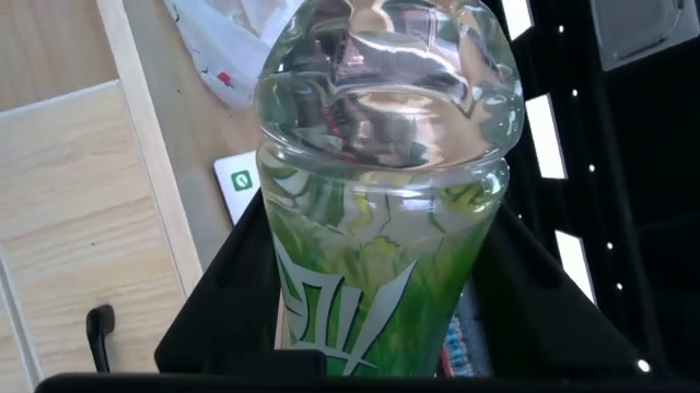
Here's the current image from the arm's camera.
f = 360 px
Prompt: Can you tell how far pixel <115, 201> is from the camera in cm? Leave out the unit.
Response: 26.0

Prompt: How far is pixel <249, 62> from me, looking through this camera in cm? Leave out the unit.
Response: 42.1

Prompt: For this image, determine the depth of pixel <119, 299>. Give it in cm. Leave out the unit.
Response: 26.3

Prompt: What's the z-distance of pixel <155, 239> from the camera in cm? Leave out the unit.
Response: 26.0

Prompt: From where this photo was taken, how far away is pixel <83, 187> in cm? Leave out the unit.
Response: 26.0

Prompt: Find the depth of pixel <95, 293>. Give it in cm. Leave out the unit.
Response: 26.3

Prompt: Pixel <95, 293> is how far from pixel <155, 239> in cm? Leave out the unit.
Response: 6.1

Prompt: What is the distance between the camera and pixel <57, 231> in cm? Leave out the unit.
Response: 26.3

